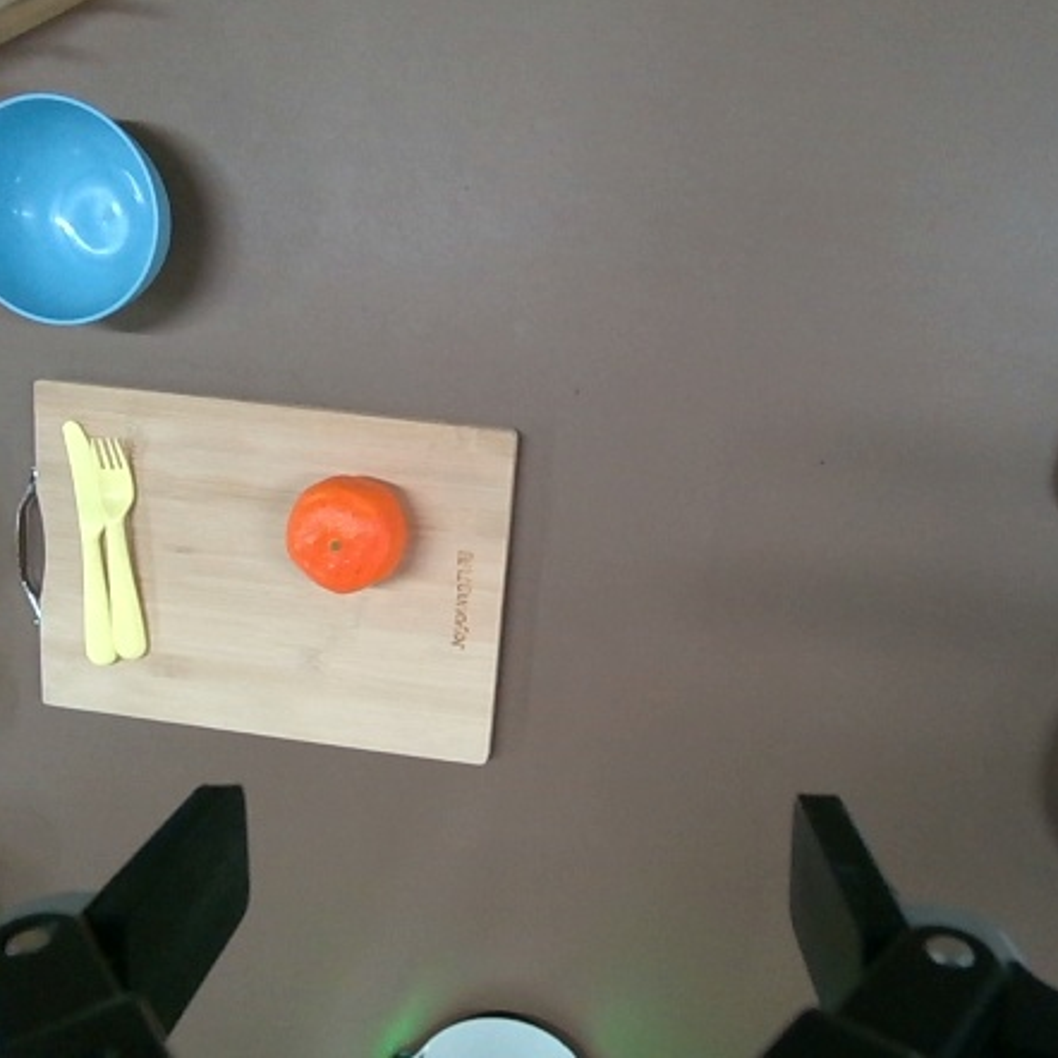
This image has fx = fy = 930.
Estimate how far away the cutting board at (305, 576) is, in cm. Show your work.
True span ≈ 32.4 cm
Endpoints: (46, 549), (503, 597)
Span in pixels = √((503 − 46)² + (597 − 549)²) = 460 px
Distance from the camera = focal length × true span ÷ span in pixels = 930 × 32.4 ÷ 460 = 65.5 cm
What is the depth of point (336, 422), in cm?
61.3
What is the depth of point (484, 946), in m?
0.70
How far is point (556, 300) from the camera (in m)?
0.60
